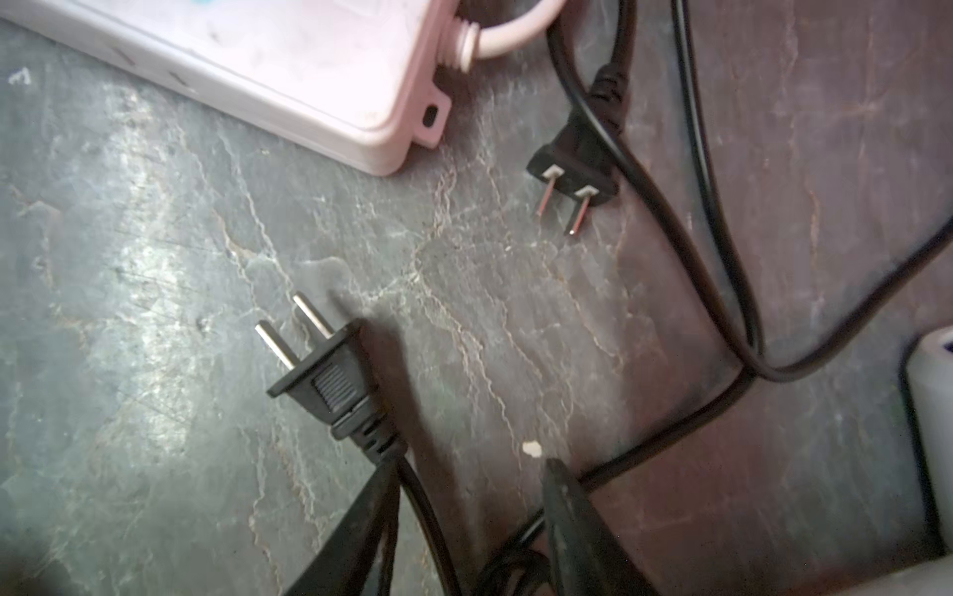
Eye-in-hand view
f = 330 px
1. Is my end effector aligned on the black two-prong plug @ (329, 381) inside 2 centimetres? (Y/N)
N
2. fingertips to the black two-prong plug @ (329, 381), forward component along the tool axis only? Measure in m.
0.01 metres
